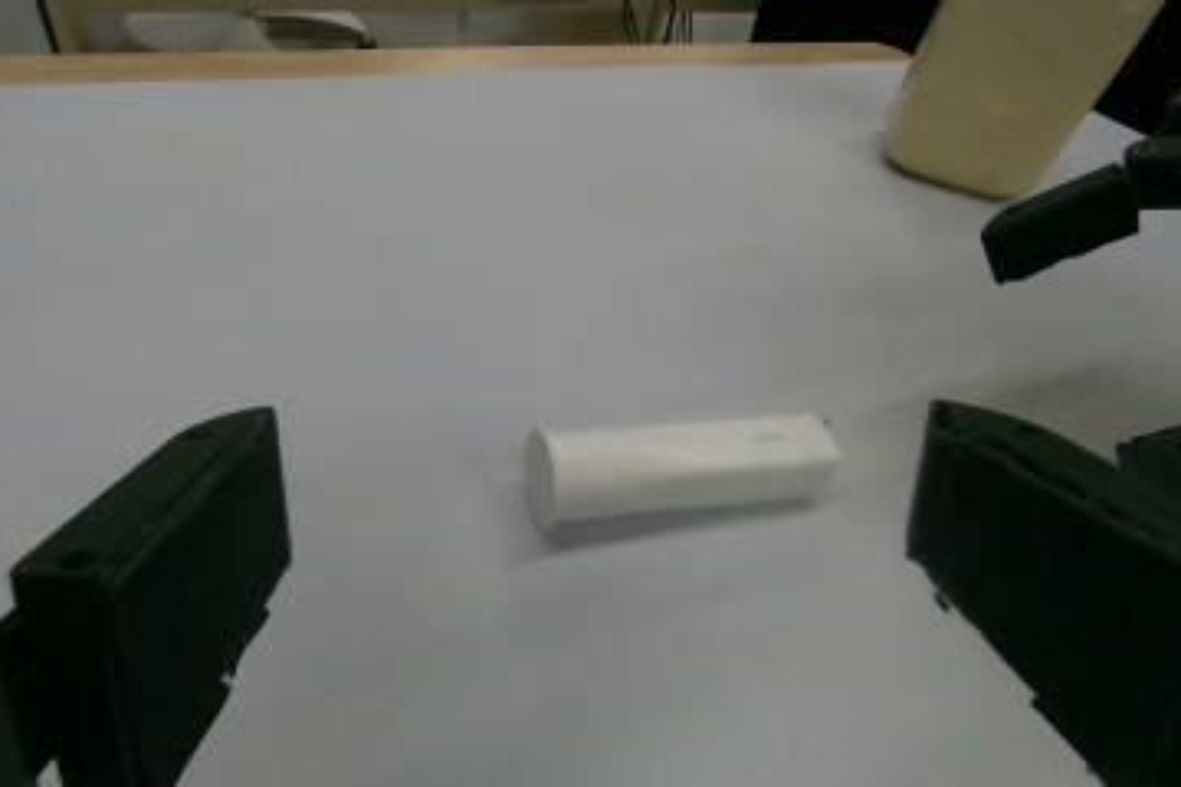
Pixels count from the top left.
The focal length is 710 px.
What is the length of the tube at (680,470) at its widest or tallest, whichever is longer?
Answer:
It's 9.2 centimetres long.
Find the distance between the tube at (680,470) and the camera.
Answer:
It's roughly 19.3 centimetres from the lens.
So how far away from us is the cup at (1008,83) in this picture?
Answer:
I'd estimate 35.0 centimetres.
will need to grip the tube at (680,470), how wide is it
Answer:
It's about 2.4 centimetres across.
